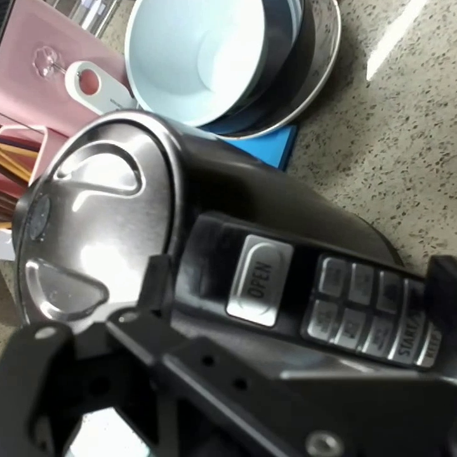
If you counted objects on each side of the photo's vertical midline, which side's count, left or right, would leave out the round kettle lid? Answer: Right.
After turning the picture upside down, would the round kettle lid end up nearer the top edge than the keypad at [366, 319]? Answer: No.
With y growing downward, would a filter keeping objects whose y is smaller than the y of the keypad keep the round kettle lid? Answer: Yes.
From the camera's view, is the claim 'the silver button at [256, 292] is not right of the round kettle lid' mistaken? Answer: Yes.
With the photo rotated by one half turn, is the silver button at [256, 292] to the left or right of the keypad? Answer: Right.
